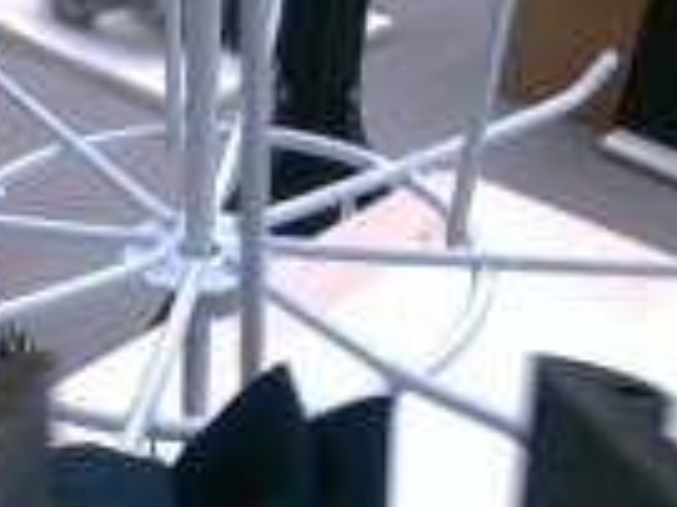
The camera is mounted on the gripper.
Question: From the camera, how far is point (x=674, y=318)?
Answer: 60.1 cm

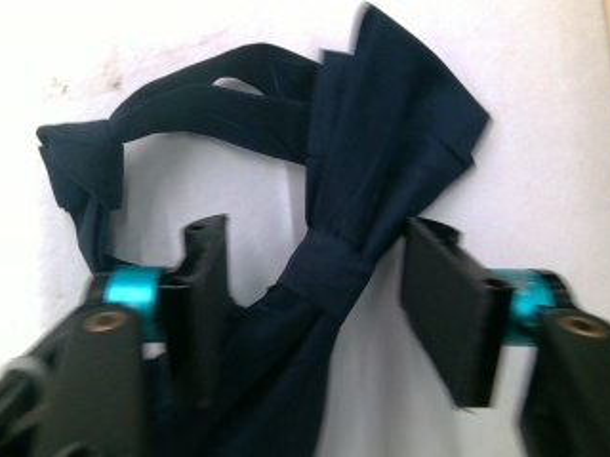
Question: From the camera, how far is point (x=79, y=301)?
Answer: 11.1 cm

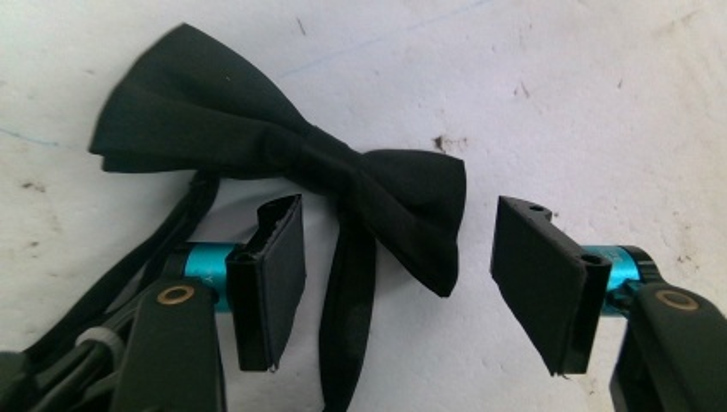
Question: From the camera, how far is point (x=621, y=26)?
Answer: 15.0 cm

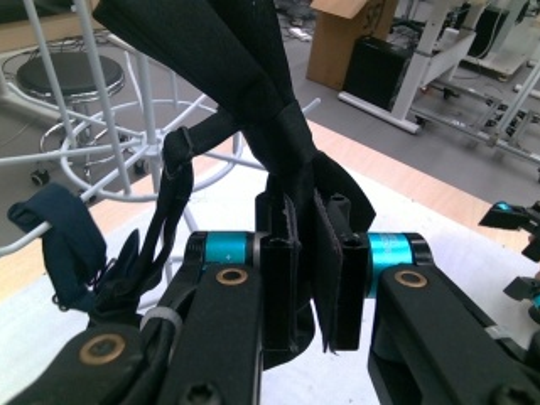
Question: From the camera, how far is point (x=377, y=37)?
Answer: 200.3 cm

